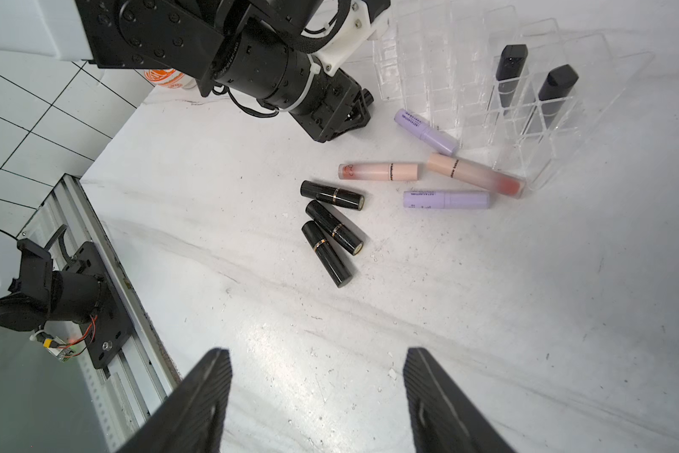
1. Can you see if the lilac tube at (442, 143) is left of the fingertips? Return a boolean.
False
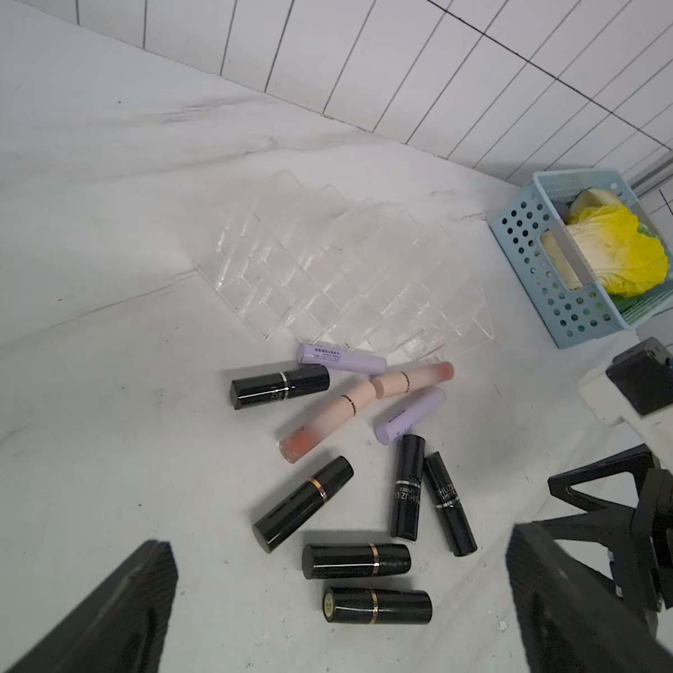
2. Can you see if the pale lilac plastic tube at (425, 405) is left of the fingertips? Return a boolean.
False
